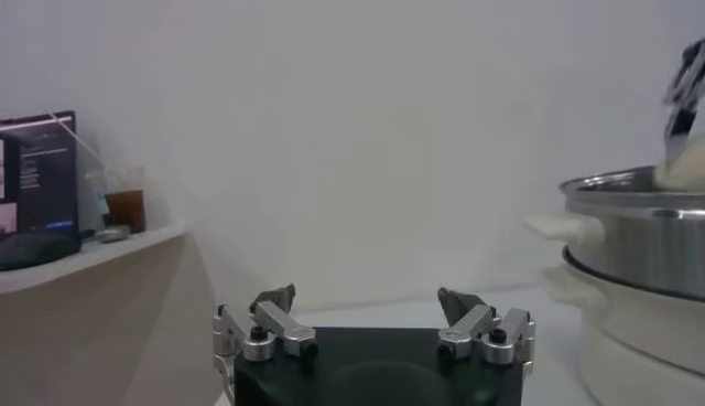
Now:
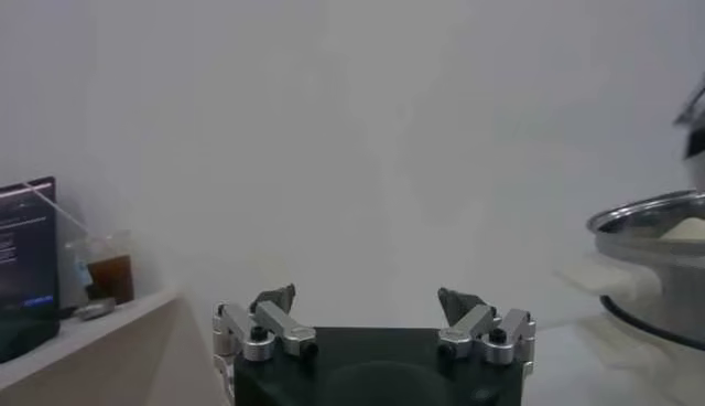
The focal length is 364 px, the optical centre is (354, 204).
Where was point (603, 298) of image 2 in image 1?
[563, 250]
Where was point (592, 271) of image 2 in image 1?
[552, 222]
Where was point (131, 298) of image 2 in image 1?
[143, 229]
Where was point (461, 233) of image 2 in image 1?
[452, 195]
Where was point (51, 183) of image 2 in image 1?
[71, 117]
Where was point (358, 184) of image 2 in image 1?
[360, 141]
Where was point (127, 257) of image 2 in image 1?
[140, 192]
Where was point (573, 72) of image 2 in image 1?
[578, 48]
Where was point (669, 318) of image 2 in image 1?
[608, 261]
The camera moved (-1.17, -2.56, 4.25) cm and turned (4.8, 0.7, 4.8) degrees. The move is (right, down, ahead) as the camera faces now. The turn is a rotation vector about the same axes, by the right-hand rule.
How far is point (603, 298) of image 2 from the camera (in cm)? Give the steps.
Match in image 1: (563, 250)
Lens distortion: small
Corrected for the turn = (563, 250) rotated by (-4.8, -0.7, -4.8) degrees = (564, 263)
Parallax in x = 564 - 603 = -39 px
Pixels from centre = 564 - 354 = 210 px
Depth = (focal length * move right - pixels from centre * move ahead) / parallax = (364 * (-1.17) - 210 * 4.25) / (-39) = (-425.88 - 892.5) / (-39) = -1318.38 / (-39) = 33.8 cm
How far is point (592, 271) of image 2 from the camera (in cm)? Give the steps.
Match in image 1: (552, 222)
Lens distortion: small
Corrected for the turn = (552, 222) rotated by (-4.8, -0.7, -4.8) degrees = (549, 236)
Parallax in x = 549 - 592 = -43 px
Pixels from centre = 549 - 354 = 195 px
Depth = (focal length * move right - pixels from centre * move ahead) / parallax = (364 * (-1.17) - 195 * 4.25) / (-43) = (-425.88 - 828.75) / (-43) = -1254.63 / (-43) = 29.2 cm
